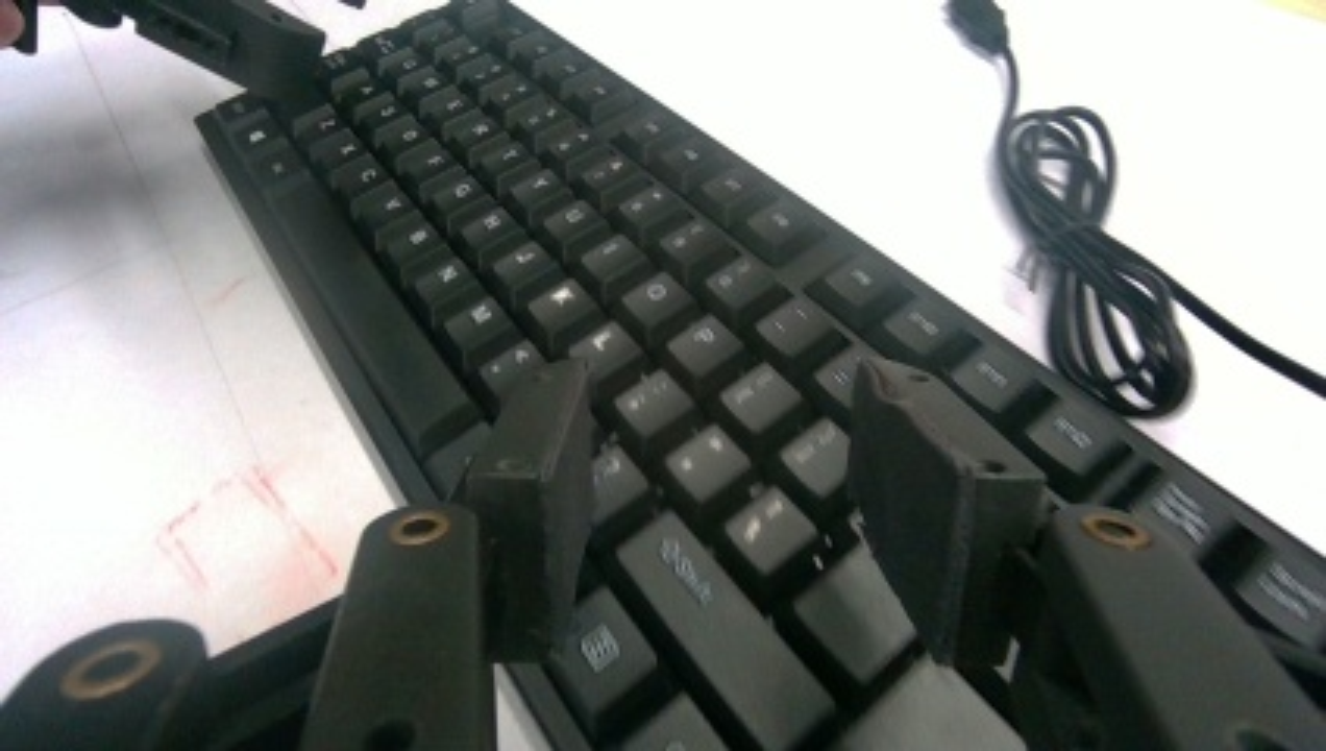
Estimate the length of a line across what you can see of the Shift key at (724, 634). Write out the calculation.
Real size ≈ 1.7 cm
Edges: (682, 671), (756, 608)
Apparent size = √((756 - 682)² + (671 - 608)²) = 97 px
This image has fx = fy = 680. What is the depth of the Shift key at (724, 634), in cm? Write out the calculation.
Depth = focal length × real size / apparent size = 680 × 1.7 / 97 = 11.9 cm
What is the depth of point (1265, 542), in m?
0.12
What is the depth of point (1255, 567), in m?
0.12
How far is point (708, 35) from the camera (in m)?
0.28
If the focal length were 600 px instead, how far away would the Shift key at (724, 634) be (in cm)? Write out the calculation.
Depth = focal length × real size / apparent size = 600 × 1.7 / 97 = 10.5 cm
